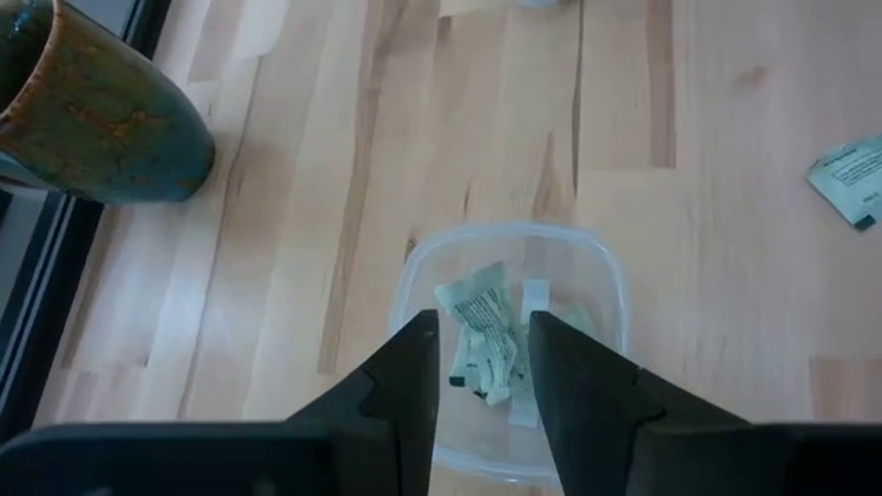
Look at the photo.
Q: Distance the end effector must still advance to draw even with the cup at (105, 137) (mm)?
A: 144
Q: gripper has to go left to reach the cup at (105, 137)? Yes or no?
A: yes
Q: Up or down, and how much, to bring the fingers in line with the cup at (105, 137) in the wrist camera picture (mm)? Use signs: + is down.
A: -33
